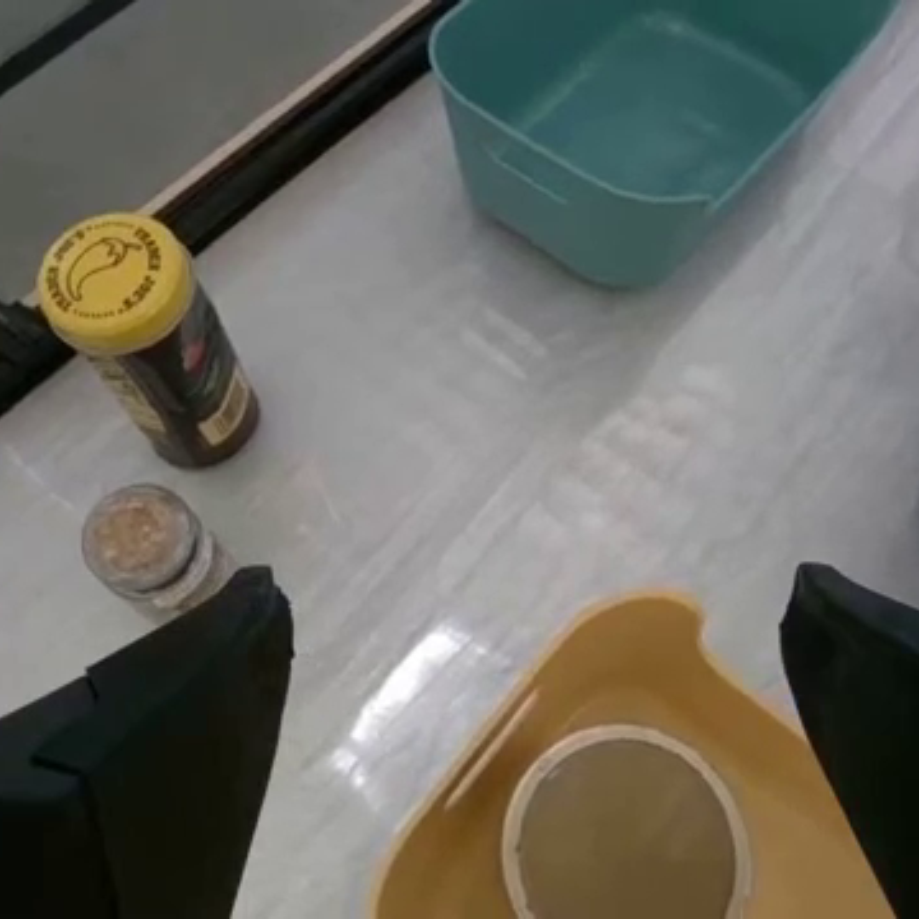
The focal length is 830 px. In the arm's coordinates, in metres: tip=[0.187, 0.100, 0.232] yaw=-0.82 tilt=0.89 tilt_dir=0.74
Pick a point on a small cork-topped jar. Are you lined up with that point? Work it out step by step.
Small cork-topped jar: at (154, 557)
Spot straight below the gripper: (486, 829)
Offset right in the picture ≈ -0.117 m
Offset up in the picture ≈ 0.083 m
Picture right, in the arm's axes = (cos(yaw), sin(yaw)) = (cos(-0.82), sin(-0.82)) = (0.682, -0.731)
Picture up, in the arm's axes = (-sin(yaw), cos(yaw)) = (0.731, 0.682)
Move = offset right × picture right + offset up × picture up = -0.117 × (0.682, -0.731) + 0.083 × (0.731, 0.682) = (-0.019, 0.142) m
Target = tip + move = (0.187, 0.100) + (-0.019, 0.142) = (0.168, 0.242) m
Distance to move = √((-0.019)² + 0.142²) = 0.143 m
Lined up (within 0.02 m)? 0.143 ≥ 0.02, so no
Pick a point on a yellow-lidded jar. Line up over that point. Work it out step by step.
Yellow-lidded jar: at (126, 305)
Spot straight below the gripper: (486, 829)
Offset right in the picture ≈ -0.117 m
Offset up in the picture ≈ 0.142 m
Picture right, in the arm's axes = (cos(yaw), sin(yaw)) = (cos(-0.82), sin(-0.82)) = (0.682, -0.731)
Picture up, in the arm's axes = (-sin(yaw), cos(yaw)) = (0.731, 0.682)
Move = offset right × picture right + offset up × picture up = -0.117 × (0.682, -0.731) + 0.142 × (0.731, 0.682) = (0.024, 0.182) m
Target = tip + move = (0.187, 0.100) + (0.024, 0.182) = (0.211, 0.282) m
Distance to move = √(0.024² + 0.182²) = 0.184 m
Lined up before moving (within 0.02 m)? 0.184 ≥ 0.02, so no
